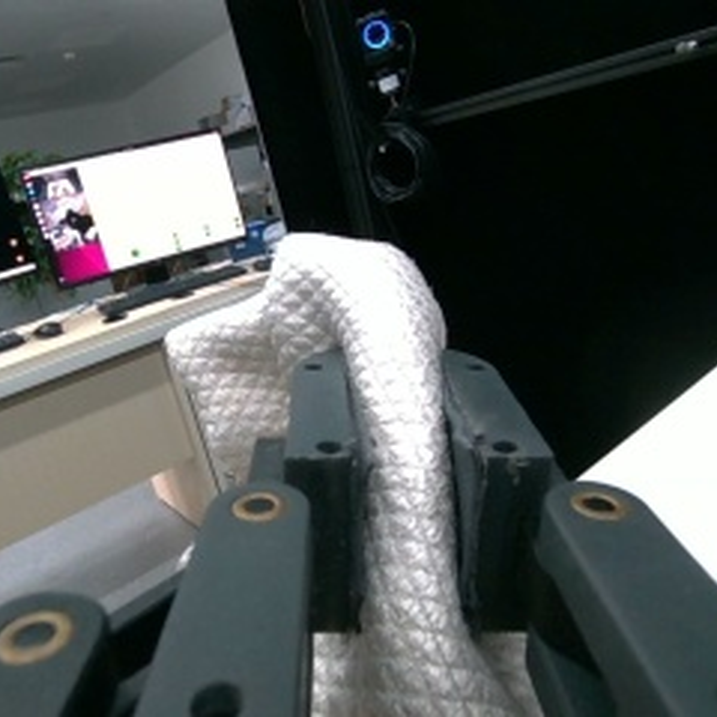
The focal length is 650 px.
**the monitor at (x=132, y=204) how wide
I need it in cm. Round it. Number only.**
34

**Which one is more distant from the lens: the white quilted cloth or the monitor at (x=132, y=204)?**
monitor

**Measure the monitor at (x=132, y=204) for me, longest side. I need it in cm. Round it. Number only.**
57

